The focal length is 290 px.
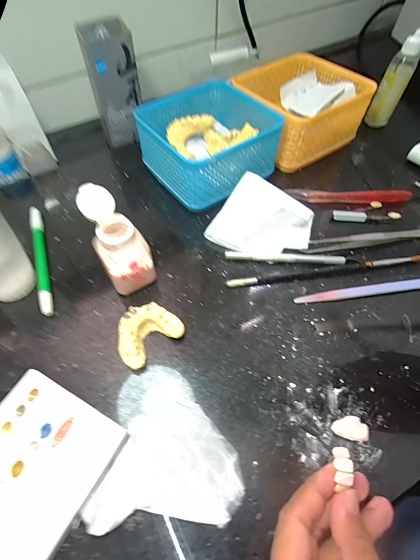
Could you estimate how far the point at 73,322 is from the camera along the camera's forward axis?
253 mm

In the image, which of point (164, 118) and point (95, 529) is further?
point (164, 118)

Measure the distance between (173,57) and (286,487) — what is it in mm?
577

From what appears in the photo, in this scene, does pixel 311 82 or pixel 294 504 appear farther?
pixel 311 82

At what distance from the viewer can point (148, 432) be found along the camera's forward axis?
0.664 feet

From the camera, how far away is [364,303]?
0.27 metres

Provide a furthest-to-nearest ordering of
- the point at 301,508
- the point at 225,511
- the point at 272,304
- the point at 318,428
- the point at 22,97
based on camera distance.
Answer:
the point at 22,97 → the point at 272,304 → the point at 318,428 → the point at 225,511 → the point at 301,508

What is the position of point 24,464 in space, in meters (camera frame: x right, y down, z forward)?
(-0.128, 0.127, 0.179)

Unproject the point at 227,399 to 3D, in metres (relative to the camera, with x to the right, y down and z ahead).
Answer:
(0.013, 0.094, 0.219)

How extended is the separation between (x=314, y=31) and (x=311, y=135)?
0.49 m

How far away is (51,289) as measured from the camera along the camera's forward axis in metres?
0.27

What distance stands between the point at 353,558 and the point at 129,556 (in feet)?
0.42

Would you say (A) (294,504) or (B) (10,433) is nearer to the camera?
(A) (294,504)

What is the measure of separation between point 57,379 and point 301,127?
350 mm

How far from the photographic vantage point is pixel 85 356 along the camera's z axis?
23.5 cm

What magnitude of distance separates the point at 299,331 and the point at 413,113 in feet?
1.71

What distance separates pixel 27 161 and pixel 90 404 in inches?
13.21

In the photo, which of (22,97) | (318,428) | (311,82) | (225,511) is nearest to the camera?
(225,511)

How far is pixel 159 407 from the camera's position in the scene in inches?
8.41

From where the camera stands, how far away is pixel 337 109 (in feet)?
1.15

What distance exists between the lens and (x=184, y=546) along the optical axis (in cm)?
16.7

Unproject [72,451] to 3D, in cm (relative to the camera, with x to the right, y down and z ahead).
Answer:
(-9.7, 12.1, 18.6)

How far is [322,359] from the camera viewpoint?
0.786ft
